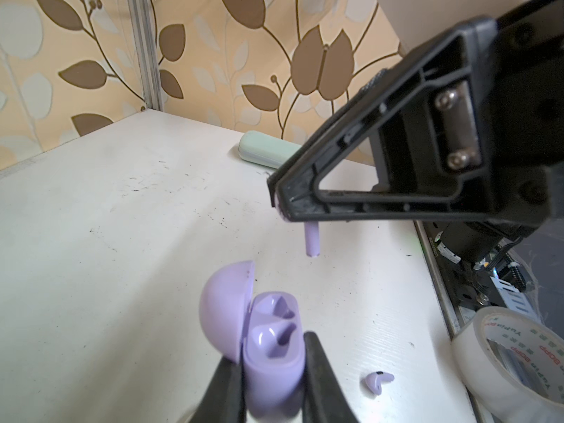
The range from the camera to the lilac charging case @ <272, 340> is 8.0 cm.
The point at <219, 41> lies at roughly 60.0 cm from the camera.
A string stretched from the lid @ <226, 312> to the lilac charging case @ <272, 340> would measure 1.8 cm.
The camera is separated from the lid @ <226, 312> by 8.1 cm.
The point at <302, 183> is at a depth of 9.1 cm.
Between the point at <7, 108> and the point at <6, 236>, the one that comes first in depth is the point at <6, 236>.
Subtracting the depth of the point at <405, 262> from that of the point at <268, 82> gives 25.5 cm.
From the viewpoint of this photo, the point at <469, 244> is 35.1 cm away.
